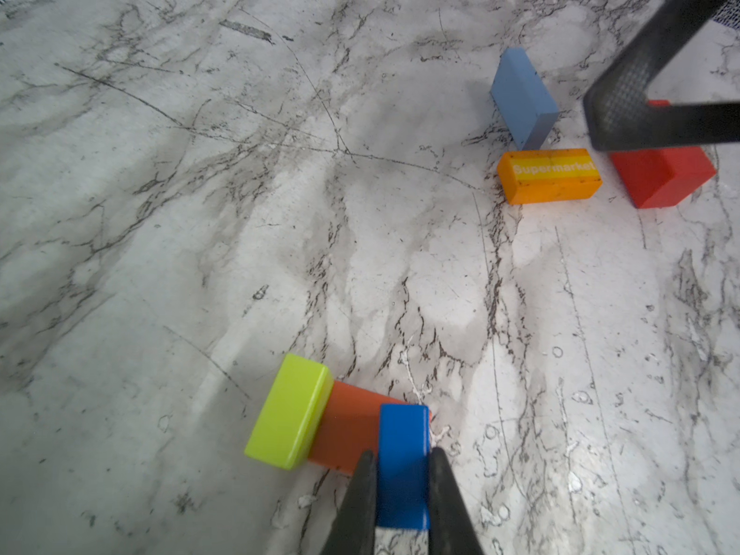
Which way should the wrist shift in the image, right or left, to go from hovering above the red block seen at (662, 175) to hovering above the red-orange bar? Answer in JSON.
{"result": "left"}
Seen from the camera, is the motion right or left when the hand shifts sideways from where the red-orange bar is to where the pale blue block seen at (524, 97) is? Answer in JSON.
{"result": "right"}
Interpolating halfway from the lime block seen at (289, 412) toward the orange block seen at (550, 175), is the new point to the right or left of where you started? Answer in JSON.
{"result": "right"}
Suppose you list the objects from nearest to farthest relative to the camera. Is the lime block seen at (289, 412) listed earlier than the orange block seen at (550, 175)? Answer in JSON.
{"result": "yes"}
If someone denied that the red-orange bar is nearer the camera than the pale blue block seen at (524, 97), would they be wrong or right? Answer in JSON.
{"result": "wrong"}
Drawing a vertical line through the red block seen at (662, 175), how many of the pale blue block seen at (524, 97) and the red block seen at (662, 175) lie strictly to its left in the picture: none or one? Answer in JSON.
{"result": "one"}
